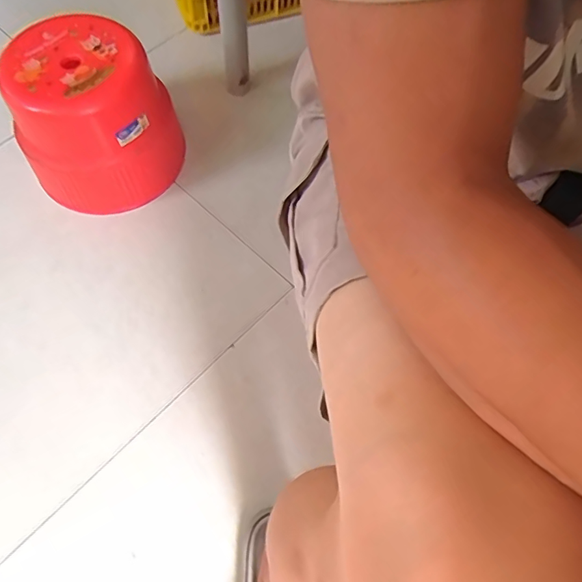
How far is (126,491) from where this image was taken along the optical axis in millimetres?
622

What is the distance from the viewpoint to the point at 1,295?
2.343 ft

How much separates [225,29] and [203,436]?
661 millimetres

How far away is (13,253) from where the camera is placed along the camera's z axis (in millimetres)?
748

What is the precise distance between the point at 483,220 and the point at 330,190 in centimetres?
20.0

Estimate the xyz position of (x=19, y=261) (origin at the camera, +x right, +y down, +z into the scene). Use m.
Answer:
(-0.438, -0.047, 0.745)

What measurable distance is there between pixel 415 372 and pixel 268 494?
0.495 meters

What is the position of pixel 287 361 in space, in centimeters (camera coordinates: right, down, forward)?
(-0.6, 11.1, 72.7)

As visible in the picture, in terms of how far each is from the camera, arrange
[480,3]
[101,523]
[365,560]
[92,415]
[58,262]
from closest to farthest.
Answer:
[480,3]
[365,560]
[101,523]
[92,415]
[58,262]

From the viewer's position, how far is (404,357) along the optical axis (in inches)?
8.86

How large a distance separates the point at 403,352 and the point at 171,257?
0.608 metres

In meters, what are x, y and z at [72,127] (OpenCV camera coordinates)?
(-0.305, -0.228, 0.643)

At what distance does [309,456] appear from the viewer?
2.198 ft

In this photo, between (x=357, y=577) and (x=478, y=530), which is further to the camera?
(x=357, y=577)

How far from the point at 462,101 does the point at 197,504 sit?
2.024 ft

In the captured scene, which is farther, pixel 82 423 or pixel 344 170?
pixel 82 423

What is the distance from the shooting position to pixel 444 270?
7.18 inches

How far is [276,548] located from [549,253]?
0.253 metres

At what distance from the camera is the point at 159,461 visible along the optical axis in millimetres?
644

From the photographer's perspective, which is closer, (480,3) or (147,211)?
(480,3)

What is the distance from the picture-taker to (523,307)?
17.2cm

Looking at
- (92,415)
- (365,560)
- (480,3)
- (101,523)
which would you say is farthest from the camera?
(92,415)

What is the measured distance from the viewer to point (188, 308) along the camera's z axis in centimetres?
75.5
